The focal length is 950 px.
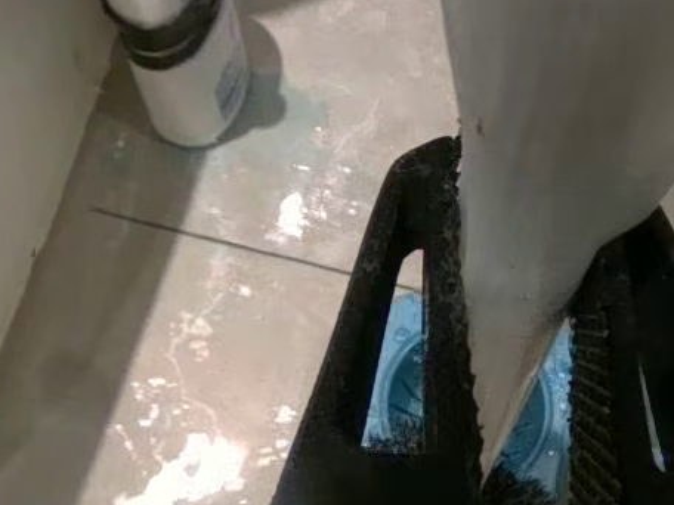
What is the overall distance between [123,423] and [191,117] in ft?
0.674

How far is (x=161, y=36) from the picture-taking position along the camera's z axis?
533 mm

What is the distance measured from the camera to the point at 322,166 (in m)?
0.686

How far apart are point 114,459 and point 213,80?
25.3 cm

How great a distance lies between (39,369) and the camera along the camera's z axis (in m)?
0.647

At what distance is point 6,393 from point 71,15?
24.9 cm

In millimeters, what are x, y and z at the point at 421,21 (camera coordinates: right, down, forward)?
(66, -178, 723)

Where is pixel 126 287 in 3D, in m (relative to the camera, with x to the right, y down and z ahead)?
(-0.141, 0.023, 0.661)

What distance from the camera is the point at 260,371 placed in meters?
0.649

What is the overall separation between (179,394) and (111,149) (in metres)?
0.181

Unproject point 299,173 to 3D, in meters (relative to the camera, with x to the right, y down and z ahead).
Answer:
(-0.026, -0.057, 0.684)

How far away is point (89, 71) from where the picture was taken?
670mm

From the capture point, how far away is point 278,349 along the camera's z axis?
65.2 cm

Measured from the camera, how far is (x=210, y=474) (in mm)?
631

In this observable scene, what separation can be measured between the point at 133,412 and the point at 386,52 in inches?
12.43

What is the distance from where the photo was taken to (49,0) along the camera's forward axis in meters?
0.583

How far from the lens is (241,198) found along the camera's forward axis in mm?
678

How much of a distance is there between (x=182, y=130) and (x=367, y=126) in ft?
0.438
